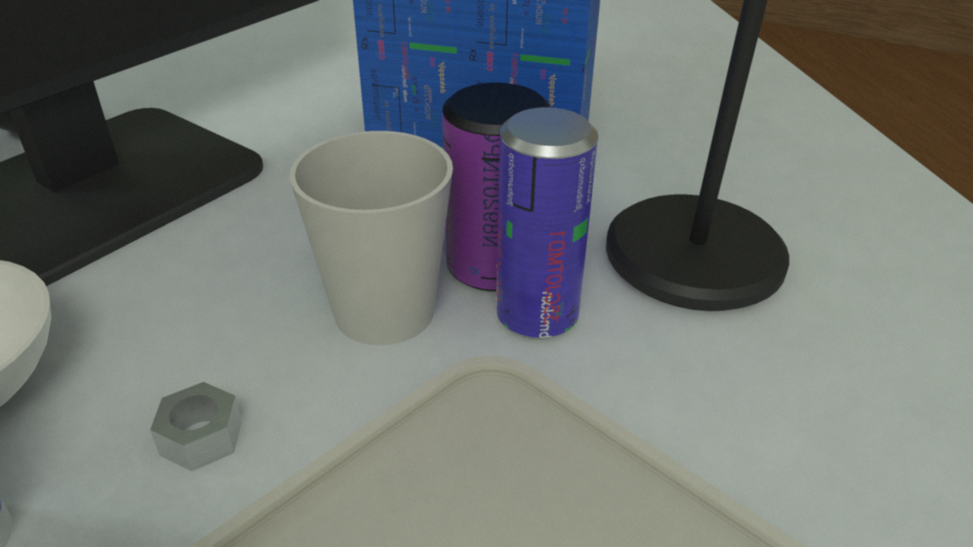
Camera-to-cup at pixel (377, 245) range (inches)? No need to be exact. around 17 inches
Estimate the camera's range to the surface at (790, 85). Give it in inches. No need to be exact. around 31 inches
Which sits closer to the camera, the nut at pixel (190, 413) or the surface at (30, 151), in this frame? the nut at pixel (190, 413)
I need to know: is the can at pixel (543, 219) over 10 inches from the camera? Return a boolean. true
